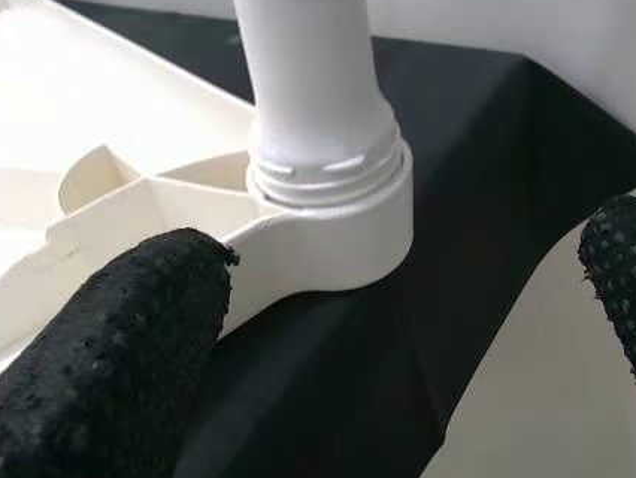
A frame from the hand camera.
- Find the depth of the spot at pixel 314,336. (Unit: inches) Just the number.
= 8.5
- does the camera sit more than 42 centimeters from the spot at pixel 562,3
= no
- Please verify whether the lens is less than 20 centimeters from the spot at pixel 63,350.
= yes
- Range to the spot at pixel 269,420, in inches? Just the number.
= 7.9
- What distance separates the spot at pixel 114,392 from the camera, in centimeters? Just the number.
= 6.7
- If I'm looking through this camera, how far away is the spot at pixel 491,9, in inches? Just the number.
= 14.1
